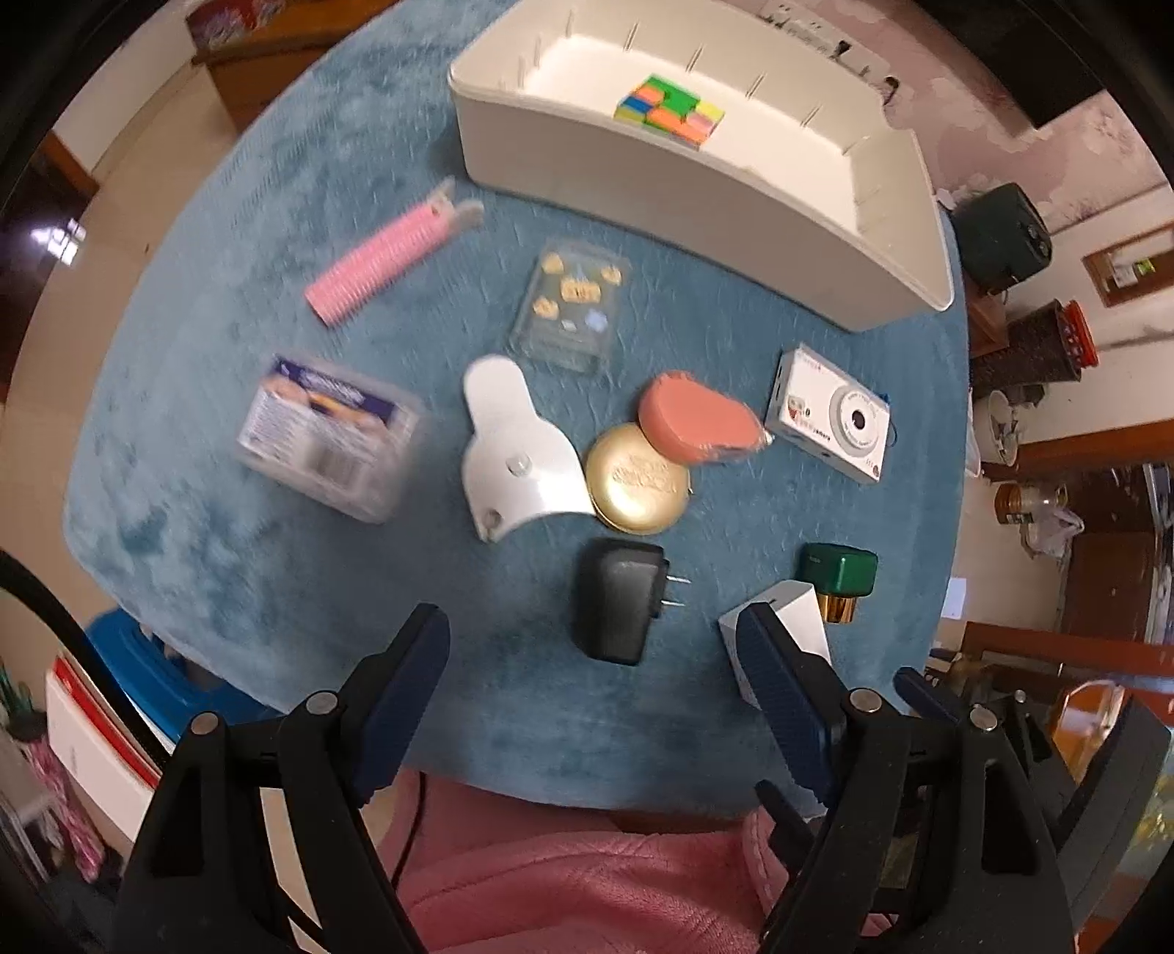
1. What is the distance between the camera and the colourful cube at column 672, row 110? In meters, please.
0.192 m, roughly.
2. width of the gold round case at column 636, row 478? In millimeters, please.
My estimate is 55 mm.
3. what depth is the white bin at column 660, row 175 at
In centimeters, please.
It's 18.1 cm away.
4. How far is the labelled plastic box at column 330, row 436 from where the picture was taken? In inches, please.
Roughly 6.6 in.
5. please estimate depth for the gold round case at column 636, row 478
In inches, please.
The depth is 8.4 in.
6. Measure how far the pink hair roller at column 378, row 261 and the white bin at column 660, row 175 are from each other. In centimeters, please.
Approximately 14.7 cm.
